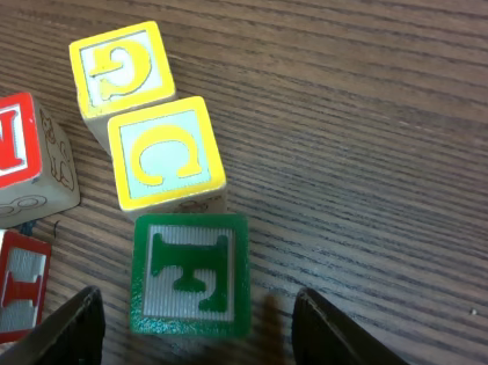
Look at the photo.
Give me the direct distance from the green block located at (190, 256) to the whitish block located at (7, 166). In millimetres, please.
59 millimetres
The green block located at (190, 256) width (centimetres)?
2.9 centimetres
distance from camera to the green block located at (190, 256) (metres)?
0.095 metres
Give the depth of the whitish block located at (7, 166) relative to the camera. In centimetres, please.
10.8 centimetres
